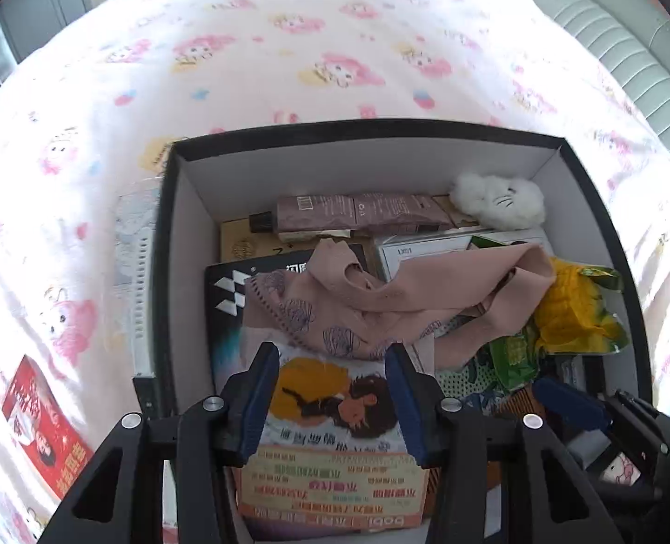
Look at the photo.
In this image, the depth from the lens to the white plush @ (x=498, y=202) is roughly 19 cm.
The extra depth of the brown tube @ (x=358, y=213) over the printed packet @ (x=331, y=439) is 5 cm.
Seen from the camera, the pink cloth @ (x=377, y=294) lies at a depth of 14 cm.
